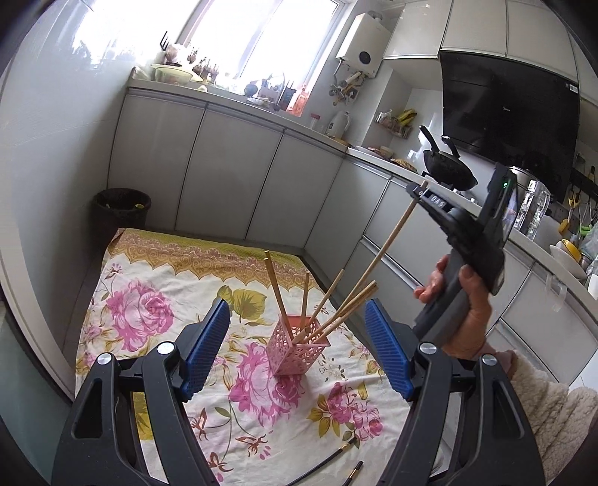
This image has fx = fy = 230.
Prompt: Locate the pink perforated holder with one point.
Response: <297, 348>

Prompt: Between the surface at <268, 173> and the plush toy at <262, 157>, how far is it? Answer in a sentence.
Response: The camera can't see the plush toy from here.

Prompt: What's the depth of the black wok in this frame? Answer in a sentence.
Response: The black wok sits about 88 cm away.

